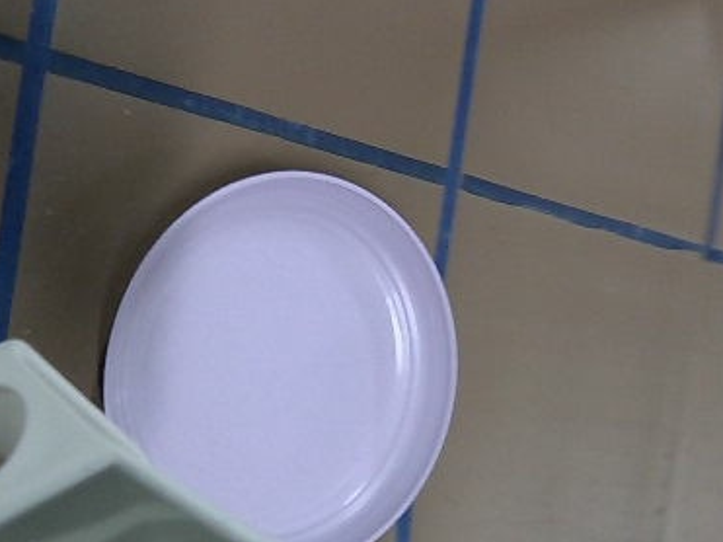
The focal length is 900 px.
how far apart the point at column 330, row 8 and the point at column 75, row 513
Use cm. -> around 32.9 cm
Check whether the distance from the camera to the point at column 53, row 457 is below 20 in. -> yep
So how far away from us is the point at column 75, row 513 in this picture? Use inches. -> around 7.9 in
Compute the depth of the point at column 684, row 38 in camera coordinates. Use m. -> around 0.630 m
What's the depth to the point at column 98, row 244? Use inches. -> around 15.7 in
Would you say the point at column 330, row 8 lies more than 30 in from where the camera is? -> nope
